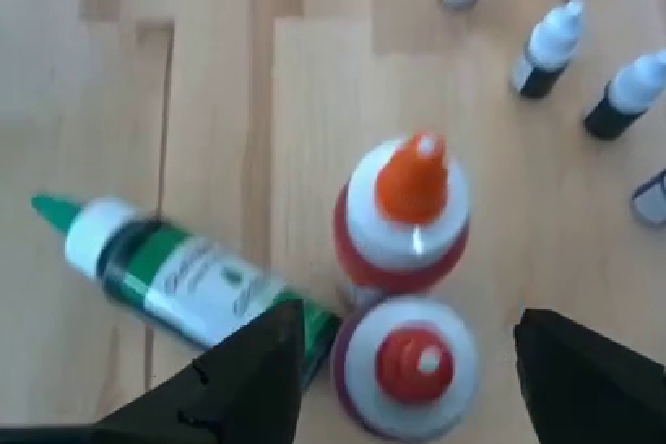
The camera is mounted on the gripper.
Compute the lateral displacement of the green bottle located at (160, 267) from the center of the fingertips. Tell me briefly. It's 7.7 centimeters to the left.
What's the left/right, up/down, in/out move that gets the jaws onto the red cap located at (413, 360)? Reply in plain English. 0.2 centimeters to the left, 0.1 centimeters down and 1.2 centimeters back in the gripper frame.
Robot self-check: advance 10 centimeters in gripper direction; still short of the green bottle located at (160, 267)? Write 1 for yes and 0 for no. 0
